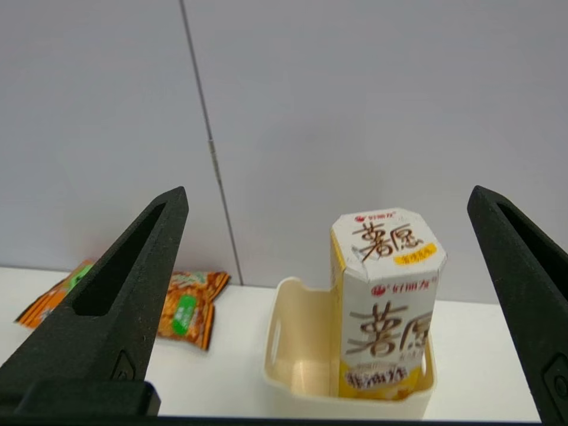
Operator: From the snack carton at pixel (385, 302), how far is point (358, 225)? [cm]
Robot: Roughly 5 cm.
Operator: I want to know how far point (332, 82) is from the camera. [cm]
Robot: Roughly 32 cm.
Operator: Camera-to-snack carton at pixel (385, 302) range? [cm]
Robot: Roughly 21 cm.
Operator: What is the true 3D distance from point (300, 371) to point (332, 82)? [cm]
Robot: Roughly 28 cm.
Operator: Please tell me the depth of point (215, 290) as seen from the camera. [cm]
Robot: Roughly 47 cm.
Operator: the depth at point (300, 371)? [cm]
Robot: Roughly 39 cm.
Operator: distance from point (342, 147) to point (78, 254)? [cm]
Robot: Roughly 39 cm.
